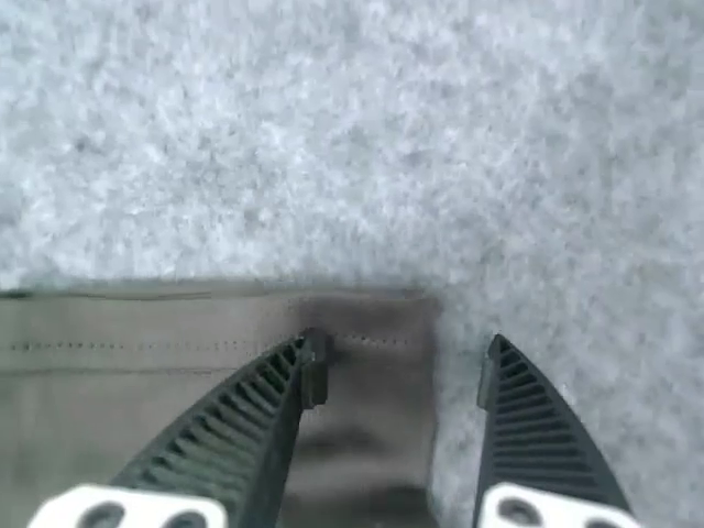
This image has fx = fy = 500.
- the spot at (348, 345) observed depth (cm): 13.7
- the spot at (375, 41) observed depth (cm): 12.9
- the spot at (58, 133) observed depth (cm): 14.0
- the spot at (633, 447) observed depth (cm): 14.0
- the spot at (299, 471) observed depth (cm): 13.6
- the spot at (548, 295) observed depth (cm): 13.5
